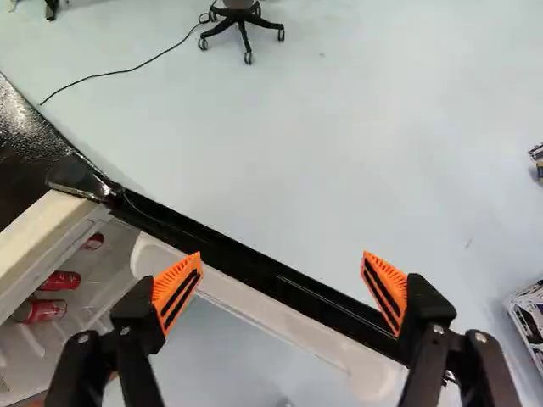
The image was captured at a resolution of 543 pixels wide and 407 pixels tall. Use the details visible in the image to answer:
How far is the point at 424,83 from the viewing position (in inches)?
58.94

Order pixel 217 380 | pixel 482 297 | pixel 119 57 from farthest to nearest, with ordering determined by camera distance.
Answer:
pixel 119 57 → pixel 482 297 → pixel 217 380

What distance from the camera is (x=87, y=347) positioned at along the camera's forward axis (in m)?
0.096

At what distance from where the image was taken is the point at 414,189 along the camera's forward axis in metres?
1.195

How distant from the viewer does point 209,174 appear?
3.865ft

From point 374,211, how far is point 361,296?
1.517ft

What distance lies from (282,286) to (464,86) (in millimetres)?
2157

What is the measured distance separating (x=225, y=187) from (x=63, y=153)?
0.880 meters

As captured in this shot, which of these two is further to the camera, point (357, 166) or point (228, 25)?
point (228, 25)

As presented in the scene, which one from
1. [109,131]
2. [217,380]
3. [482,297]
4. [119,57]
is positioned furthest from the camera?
[119,57]

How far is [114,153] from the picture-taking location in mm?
1195

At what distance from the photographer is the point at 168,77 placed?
4.692ft

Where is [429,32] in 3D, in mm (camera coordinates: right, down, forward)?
(1323, -1594, 1733)

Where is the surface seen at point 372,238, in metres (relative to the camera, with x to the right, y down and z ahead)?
(0.493, 0.140, 1.085)

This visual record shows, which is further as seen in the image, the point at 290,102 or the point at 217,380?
the point at 290,102

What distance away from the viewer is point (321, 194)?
1159 mm

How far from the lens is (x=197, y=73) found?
4.774 ft

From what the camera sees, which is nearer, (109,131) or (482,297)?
(482,297)

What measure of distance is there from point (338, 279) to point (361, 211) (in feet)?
1.310

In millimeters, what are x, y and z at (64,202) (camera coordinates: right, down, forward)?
(-270, -13, 248)

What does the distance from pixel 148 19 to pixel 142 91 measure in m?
0.880

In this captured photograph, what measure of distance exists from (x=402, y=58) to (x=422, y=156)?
3.020 feet

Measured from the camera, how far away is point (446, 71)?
1550mm
